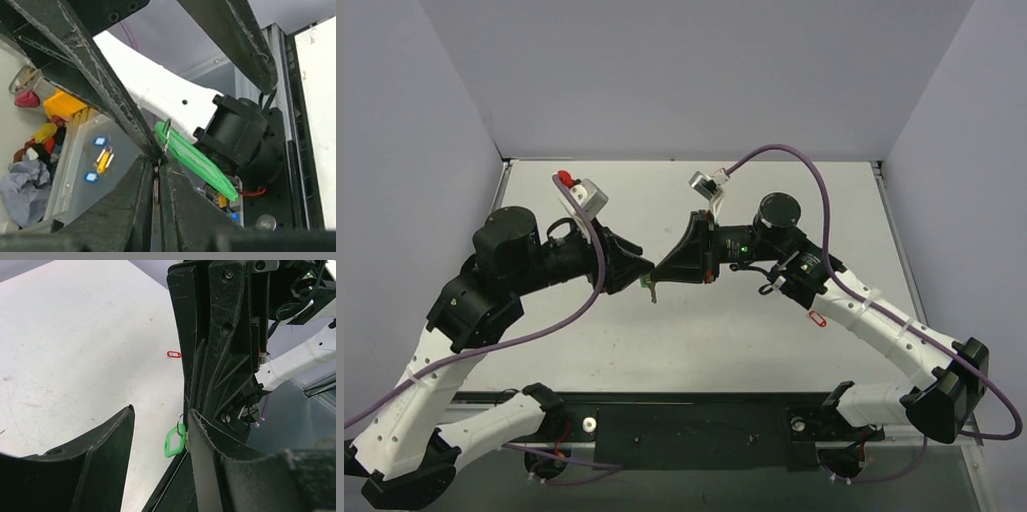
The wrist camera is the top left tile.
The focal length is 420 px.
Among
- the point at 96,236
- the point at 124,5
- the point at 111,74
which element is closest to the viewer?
the point at 96,236

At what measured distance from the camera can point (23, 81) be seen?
2752mm

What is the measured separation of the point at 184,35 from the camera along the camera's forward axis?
78.2cm

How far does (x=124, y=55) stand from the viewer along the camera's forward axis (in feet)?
1.63

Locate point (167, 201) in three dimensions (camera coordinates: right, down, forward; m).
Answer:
(0.000, 0.018, 0.102)

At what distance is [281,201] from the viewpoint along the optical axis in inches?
21.26

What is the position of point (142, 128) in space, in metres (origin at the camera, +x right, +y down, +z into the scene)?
(-0.008, 0.001, 0.130)

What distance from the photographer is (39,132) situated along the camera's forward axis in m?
2.63

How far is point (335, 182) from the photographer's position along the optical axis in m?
0.52

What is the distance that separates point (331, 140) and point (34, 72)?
247.5 centimetres

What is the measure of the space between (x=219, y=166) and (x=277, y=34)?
0.32 meters

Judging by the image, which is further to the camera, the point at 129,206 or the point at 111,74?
the point at 111,74

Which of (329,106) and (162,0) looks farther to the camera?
(162,0)

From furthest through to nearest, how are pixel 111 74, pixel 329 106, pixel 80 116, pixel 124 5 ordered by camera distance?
pixel 80 116 → pixel 329 106 → pixel 124 5 → pixel 111 74

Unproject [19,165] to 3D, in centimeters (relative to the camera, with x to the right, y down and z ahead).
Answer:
(-87.4, 22.9, 243.6)

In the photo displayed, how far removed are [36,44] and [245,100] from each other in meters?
0.38

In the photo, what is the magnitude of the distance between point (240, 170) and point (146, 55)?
393 millimetres

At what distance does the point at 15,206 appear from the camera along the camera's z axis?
240.1cm

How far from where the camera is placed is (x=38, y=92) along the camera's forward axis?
2.68m

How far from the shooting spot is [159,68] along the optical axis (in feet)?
1.64

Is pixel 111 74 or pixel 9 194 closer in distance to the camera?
pixel 111 74

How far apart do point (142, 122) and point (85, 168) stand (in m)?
0.79

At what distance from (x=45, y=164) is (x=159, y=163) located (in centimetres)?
247.2
